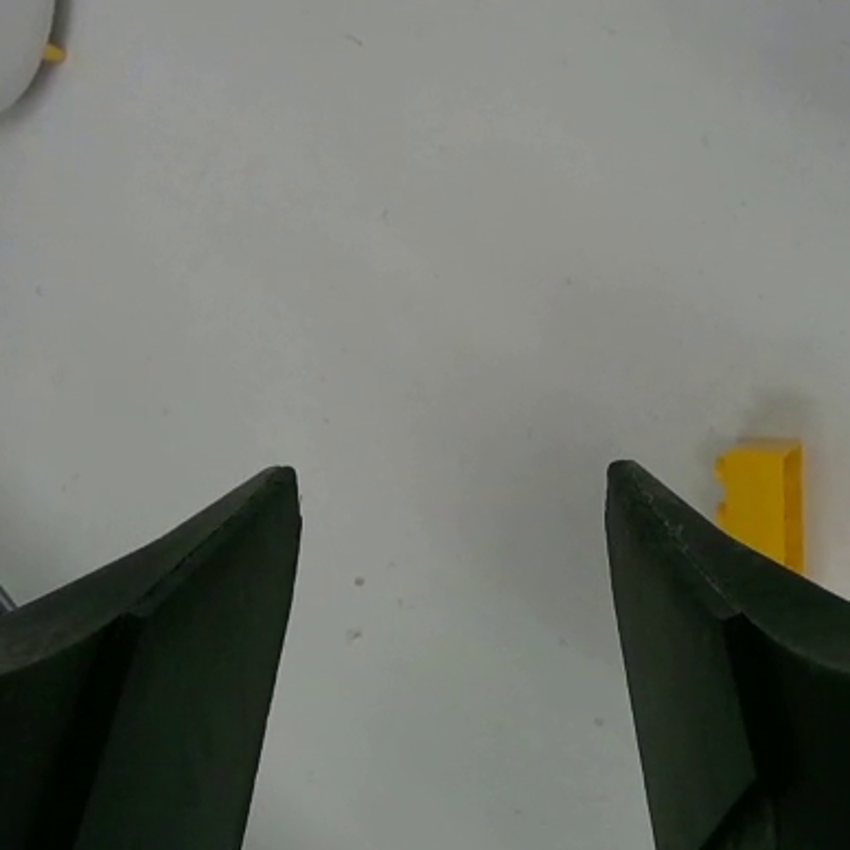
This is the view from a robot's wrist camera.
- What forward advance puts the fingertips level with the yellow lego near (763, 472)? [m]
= 0.075
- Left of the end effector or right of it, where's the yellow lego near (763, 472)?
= right
